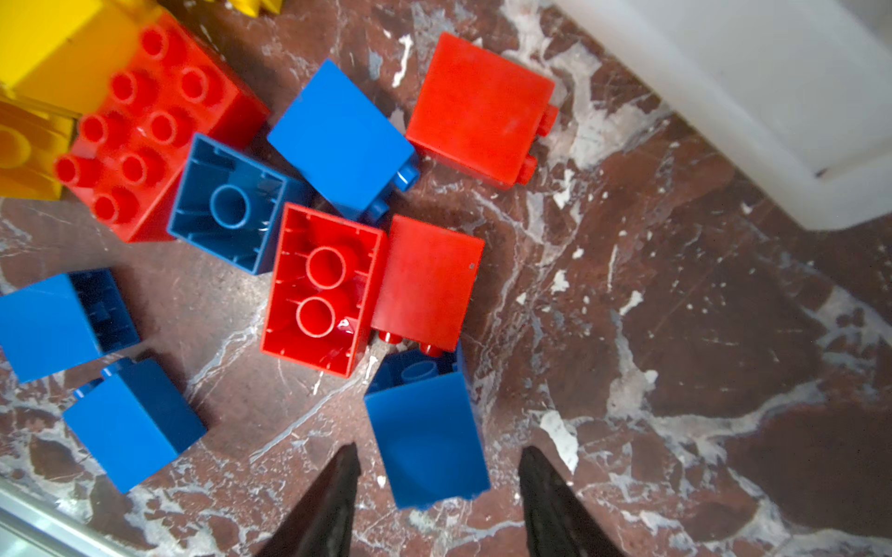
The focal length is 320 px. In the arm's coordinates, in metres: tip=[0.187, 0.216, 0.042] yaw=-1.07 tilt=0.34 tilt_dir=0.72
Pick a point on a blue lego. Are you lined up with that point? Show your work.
Blue lego: pixel (428, 434)
Where the gripper would land: (432, 442)
Gap right in the image ≈ -0.001 m
Gap up in the image ≈ 0.003 m
Image right, in the arm's axes = (cos(yaw), sin(yaw)) = (cos(-1.07), sin(-1.07)) = (0.480, -0.877)
Image up, in the arm's axes = (-sin(yaw), cos(yaw)) = (0.877, 0.480)
Move = gap right × image right + gap up × image up = -0.001 × (0.480, -0.877) + 0.003 × (0.877, 0.480) = (0.002, 0.002) m
New position = tip + move = (0.187, 0.216) + (0.002, 0.002) = (0.189, 0.218) m
Length of the move = √(0.002² + 0.002²) = 0.003 m
Lined up (within 0.02 m)? 0.003 < 0.02, so yes
